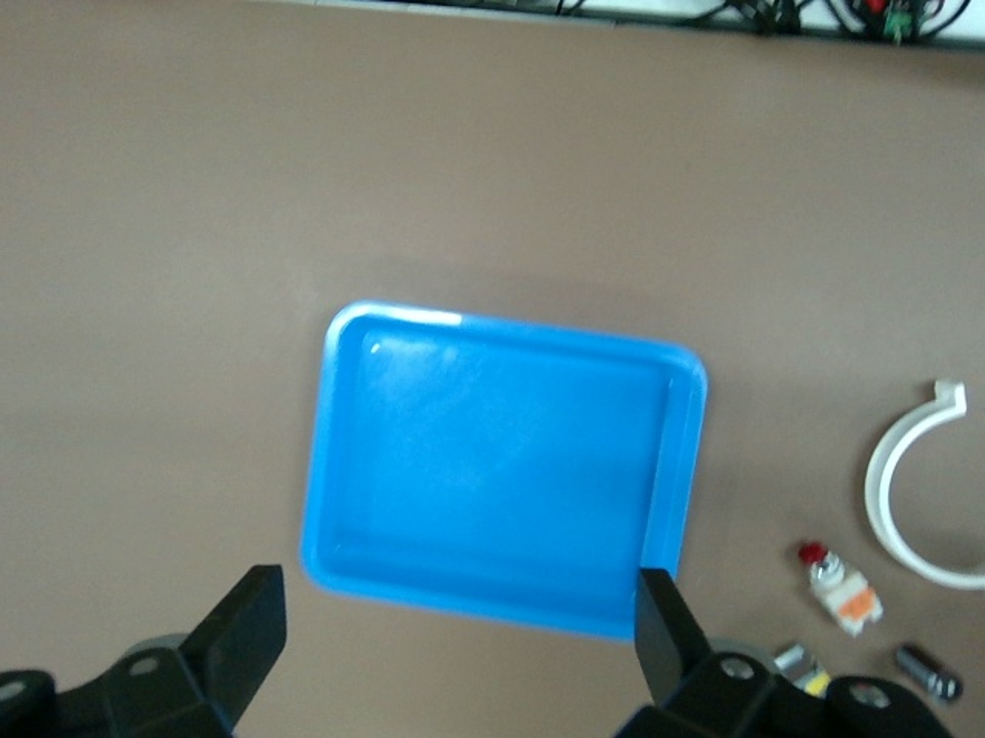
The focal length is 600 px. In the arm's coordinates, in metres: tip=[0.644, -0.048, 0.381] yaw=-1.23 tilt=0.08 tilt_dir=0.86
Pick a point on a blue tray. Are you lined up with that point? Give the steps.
Blue tray: at (508, 462)
Going straight down, the gripper lands at: (503, 435)
Error right in the picture: about 0.004 m
Error up in the picture: about -0.025 m
Picture right, in the arm's axes = (cos(yaw), sin(yaw)) = (cos(-1.23), sin(-1.23)) = (0.334, -0.942)
Picture up, in the arm's axes = (-sin(yaw), cos(yaw)) = (0.942, 0.334)
Move = error right * picture right + error up * picture up = 0.004 * (0.334, -0.942) + (-0.025) * (0.942, 0.334) = (-0.022, -0.012) m
Target = tip + move = (0.644, -0.048) + (-0.022, -0.012) = (0.622, -0.060) m
Distance to move = sqrt((-0.022)^2 + (-0.012)^2) = 0.025 m
Lined up (within 0.02 m)? 0.025 >= 0.02, so no
